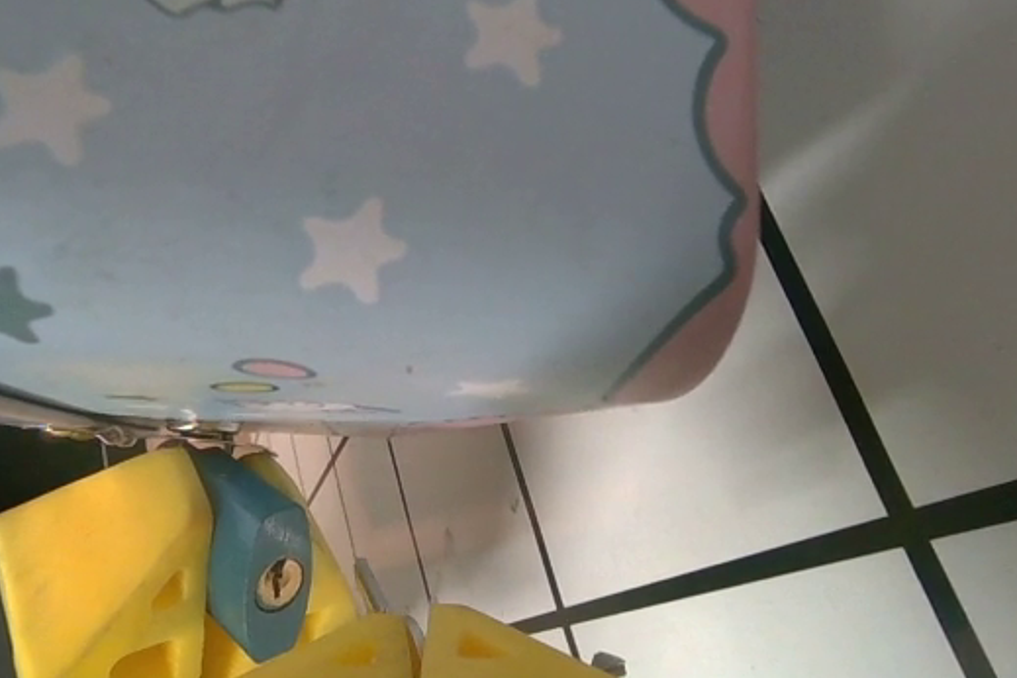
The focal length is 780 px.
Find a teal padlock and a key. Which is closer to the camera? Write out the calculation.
Teal padlock: at (253, 551), depth: about 10.7 cm
Key: at (375, 586), depth: about 34.8 cm
Depths: 10.7 < 34.8
Answer: teal padlock
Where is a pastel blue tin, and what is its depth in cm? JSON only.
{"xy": [283, 145], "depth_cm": 5.4}
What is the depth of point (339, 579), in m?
0.13
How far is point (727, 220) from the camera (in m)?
0.06
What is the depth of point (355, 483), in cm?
35.8
